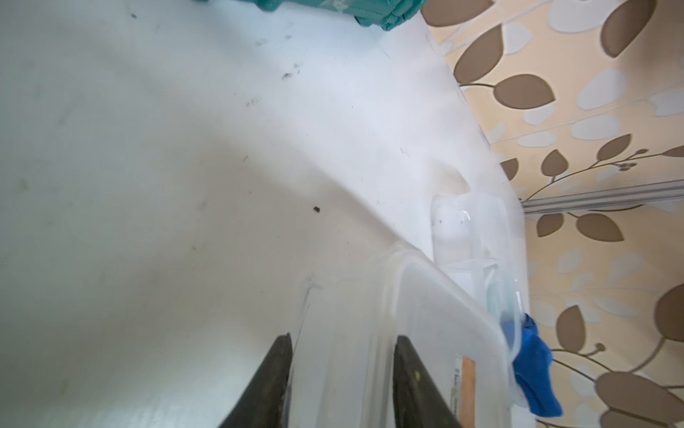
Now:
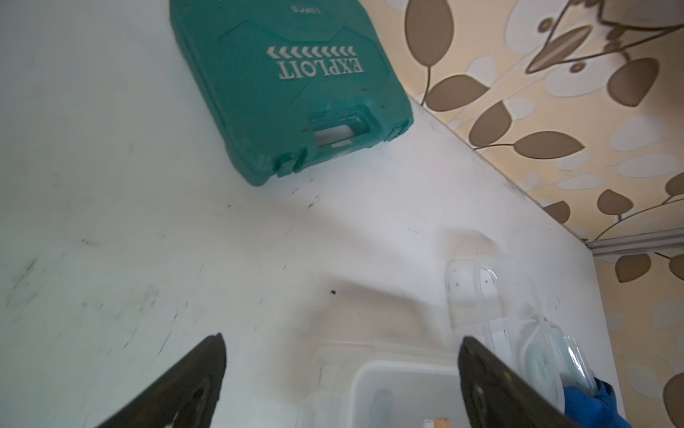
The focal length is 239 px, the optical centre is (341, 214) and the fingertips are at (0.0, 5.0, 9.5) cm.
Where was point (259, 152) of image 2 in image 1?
out of view
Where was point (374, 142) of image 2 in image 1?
[370, 17]
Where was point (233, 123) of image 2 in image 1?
out of view
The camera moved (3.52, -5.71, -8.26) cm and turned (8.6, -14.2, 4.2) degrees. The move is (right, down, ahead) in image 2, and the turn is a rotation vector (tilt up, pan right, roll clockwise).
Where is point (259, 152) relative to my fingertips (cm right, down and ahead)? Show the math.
In image 1: out of view, so can't triangulate
Depth by eye ≈ 20.4 cm
Right of the camera ≈ -7.0 cm
Down from the camera ≈ -4.9 cm
Offset = (right, down, depth) − fingertips = (-7.0, -4.9, 20.4) − (0.0, 5.0, 9.5) = (-7.0, -9.9, 10.9) cm
Between the fingers? no
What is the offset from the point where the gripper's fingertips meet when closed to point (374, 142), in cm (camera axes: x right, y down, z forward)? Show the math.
In image 1: (370, 17)
Lens distortion: small
Corrected for the turn = (370, 17) rotated by (-8.6, 14.2, -4.2) degrees = (414, 59)
Shift in y = 59 − 142 = -83 px
Pixels from centre = 59 − 214 = -155 px
Depth = (focal length × move down − pixels from centre × move ahead) / shift = (239 × (-5.71) − (-155) × (-8.26)) / (-83) = (-1364.69 − 1280.3) / (-83) = -2644.99 / (-83) = 31.9 cm
Right of the camera ≈ 4.4 cm
Down from the camera ≈ -8.9 cm
Offset = (right, down, depth) − fingertips = (4.4, -8.9, 31.9) − (0.0, 5.0, 9.5) = (4.4, -13.9, 22.4) cm
Between the fingers? no
